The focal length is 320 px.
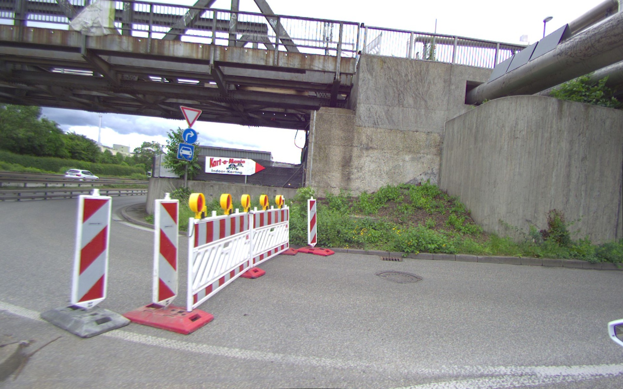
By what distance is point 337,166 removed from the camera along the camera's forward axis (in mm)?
12780

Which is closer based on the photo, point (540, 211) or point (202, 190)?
point (540, 211)

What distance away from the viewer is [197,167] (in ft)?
42.1

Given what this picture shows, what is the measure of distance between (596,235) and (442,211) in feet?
12.4

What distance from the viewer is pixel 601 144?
9.27 metres

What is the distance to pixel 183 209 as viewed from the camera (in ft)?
35.9

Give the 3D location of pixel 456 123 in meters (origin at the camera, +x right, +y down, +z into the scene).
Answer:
(5.20, -2.56, 11.64)

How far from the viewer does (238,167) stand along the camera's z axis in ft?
42.0

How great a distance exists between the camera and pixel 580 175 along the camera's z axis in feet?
30.2

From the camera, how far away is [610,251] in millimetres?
7922

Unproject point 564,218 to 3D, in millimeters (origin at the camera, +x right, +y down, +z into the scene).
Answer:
(7218, 605, 9189)

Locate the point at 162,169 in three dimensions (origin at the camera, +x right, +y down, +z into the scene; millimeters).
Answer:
(-6620, -1140, 13938)

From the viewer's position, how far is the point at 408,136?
12.8 meters

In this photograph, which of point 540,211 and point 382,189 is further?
point 382,189

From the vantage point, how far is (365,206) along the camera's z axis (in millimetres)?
10549

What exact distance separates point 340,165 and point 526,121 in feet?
20.6

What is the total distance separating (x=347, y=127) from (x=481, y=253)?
7010mm

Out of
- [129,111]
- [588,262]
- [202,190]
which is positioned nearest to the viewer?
[588,262]

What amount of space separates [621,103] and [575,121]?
2310 mm

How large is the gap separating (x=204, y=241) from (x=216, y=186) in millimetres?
9248

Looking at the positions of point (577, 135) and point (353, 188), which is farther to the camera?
point (353, 188)

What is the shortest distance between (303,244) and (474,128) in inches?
265

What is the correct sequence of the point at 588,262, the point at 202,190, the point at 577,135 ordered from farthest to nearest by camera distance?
the point at 202,190 → the point at 577,135 → the point at 588,262
